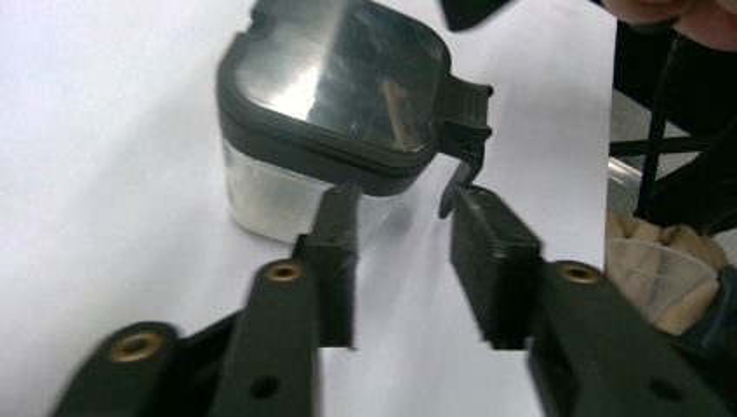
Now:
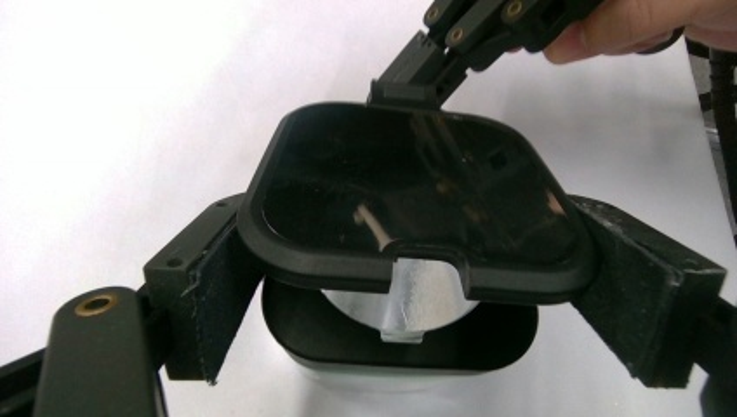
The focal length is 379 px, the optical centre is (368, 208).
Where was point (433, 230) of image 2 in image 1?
moved
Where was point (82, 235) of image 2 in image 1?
[87, 23]
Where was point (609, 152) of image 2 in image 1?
[537, 89]
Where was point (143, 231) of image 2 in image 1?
[143, 36]
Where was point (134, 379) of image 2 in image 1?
on the gripper
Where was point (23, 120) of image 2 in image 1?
out of view
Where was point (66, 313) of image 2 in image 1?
on the gripper
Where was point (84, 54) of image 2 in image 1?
out of view
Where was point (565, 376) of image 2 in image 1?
hidden
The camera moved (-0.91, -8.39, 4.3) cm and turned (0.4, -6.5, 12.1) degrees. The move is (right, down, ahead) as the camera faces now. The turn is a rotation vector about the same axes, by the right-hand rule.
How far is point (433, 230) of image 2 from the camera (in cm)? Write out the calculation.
Match in image 1: it moved, so can't triangulate
Depth by eye ≈ 7.7 cm
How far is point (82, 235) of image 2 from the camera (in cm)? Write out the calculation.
Match in image 1: (87, 23)
Lens distortion: small
Corrected for the turn = (87, 23) rotated by (-0.4, 6.5, -12.1) degrees = (120, 94)
Shift in y = 94 - 235 = -141 px
Pixels from centre = 94 - 208 = -114 px
Depth = (focal length * move down - pixels from centre * move ahead) / shift = (379 * (-8.39) - (-114) * 4.3) / (-141) = (-3179.81 - (-490.2)) / (-141) = -2689.61 / (-141) = 19.1 cm
